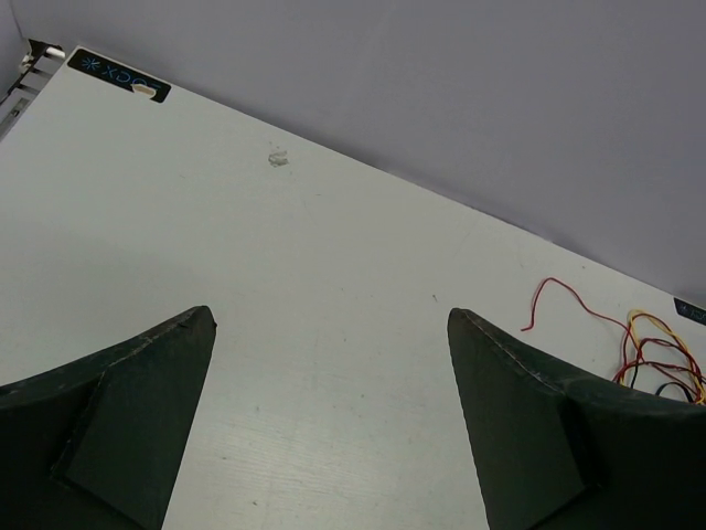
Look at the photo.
How far is point column 552, row 432 from where the picture was taken? Use centimeters. Just the number.

7.5

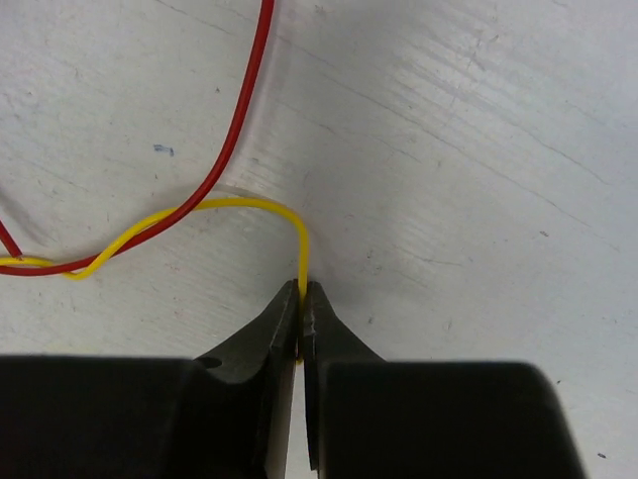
How far is point column 27, row 130 from where the picture was taken? Use centimeters. Just the number.

13.0

